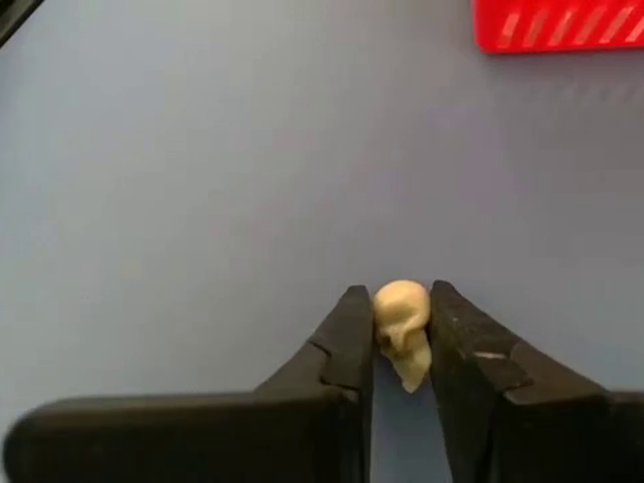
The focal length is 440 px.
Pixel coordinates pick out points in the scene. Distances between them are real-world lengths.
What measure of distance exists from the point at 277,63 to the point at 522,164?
7.9 centimetres

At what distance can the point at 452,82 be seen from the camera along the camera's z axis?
0.408 feet

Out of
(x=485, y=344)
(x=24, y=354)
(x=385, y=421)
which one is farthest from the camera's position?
(x=24, y=354)

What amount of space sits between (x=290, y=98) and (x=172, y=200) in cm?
4.5

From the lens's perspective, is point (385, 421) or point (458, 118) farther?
point (458, 118)

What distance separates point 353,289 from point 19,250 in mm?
97

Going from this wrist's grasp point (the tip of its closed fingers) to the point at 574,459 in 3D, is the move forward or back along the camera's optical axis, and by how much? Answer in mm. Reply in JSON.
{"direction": "back", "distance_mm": 65}

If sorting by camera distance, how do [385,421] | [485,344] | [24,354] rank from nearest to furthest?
[485,344] < [385,421] < [24,354]

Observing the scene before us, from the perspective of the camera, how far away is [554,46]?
0.389 feet

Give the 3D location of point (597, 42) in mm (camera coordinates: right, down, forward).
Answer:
(77, -56, 115)

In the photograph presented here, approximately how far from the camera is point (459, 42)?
0.13 meters

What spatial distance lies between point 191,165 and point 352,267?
0.06m

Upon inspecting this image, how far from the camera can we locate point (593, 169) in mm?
109

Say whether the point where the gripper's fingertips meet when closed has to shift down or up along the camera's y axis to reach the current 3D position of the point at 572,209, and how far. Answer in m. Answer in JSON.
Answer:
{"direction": "up", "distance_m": 0.027}

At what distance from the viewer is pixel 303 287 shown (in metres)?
0.11

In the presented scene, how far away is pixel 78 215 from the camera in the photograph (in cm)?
13.1

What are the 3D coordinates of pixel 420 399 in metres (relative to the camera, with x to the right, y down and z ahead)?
(0.023, 0.036, 0.099)

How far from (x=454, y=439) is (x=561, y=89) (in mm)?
98

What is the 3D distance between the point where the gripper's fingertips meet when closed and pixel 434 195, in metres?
0.03

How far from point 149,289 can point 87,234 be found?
2.6cm

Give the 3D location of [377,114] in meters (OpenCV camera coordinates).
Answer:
(0.016, -0.036, 0.125)

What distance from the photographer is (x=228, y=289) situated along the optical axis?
0.12 m

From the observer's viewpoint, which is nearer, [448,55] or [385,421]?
[385,421]

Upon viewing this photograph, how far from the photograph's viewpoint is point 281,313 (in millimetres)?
111

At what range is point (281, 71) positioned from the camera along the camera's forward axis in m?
0.14

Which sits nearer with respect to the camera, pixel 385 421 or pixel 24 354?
pixel 385 421

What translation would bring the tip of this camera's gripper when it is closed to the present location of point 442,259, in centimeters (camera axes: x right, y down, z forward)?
(1.0, -1.4, 0.1)
